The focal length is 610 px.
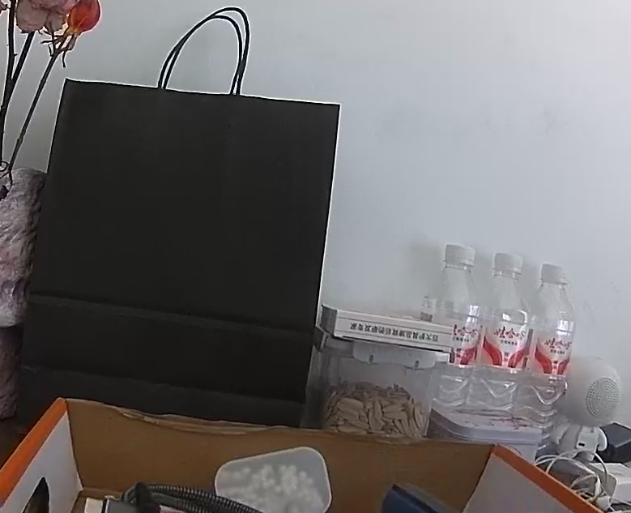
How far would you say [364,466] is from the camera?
1.381 ft

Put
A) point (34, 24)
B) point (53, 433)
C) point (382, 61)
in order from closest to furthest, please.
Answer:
point (53, 433) < point (34, 24) < point (382, 61)

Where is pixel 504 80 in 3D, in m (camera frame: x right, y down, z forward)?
(0.234, -0.214, 0.689)

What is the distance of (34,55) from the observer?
0.588 metres

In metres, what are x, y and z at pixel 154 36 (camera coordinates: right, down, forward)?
(-0.165, -0.245, 0.617)

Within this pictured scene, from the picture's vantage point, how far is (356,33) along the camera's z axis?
0.657 meters

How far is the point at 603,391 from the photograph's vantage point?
2.098 ft

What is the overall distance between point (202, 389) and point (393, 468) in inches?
7.31

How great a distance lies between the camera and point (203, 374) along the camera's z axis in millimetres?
515

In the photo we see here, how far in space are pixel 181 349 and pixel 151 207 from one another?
12.8cm

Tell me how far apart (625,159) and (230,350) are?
57.3 centimetres

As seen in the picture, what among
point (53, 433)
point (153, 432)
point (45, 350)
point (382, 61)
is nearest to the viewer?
point (53, 433)

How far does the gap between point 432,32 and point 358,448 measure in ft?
1.595

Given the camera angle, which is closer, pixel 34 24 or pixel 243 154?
pixel 34 24

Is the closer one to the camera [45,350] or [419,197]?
[45,350]

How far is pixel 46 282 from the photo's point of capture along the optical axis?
0.496 m

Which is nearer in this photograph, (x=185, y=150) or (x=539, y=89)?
(x=185, y=150)

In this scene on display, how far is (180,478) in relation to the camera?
1.287ft

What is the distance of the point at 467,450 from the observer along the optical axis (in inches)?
17.25

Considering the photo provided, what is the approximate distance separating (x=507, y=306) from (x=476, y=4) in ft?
1.186

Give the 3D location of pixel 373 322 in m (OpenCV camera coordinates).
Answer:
(0.047, 0.051, 0.477)

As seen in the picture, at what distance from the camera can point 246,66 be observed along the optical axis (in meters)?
0.635

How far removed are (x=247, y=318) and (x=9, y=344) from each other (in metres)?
0.225
